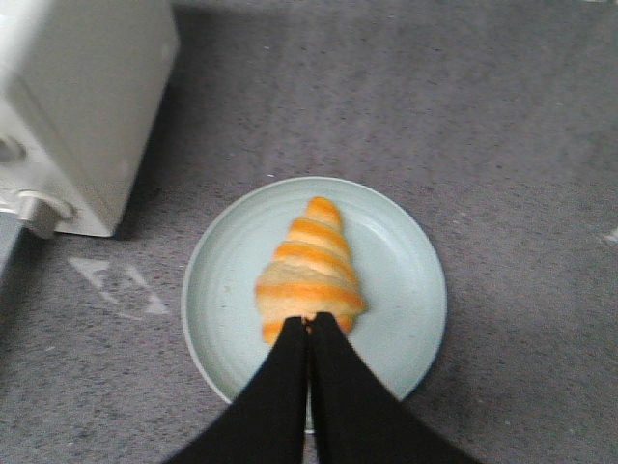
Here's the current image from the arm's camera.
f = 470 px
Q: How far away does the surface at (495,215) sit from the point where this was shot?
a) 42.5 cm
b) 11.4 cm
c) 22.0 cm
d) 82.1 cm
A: a) 42.5 cm
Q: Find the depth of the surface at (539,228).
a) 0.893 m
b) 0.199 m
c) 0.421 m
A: c) 0.421 m
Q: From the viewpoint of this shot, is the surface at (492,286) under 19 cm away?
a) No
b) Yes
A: a) No
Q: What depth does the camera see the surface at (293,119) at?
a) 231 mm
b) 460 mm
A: b) 460 mm
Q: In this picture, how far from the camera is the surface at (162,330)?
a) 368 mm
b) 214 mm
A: a) 368 mm
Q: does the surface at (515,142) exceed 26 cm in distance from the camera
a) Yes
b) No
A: a) Yes
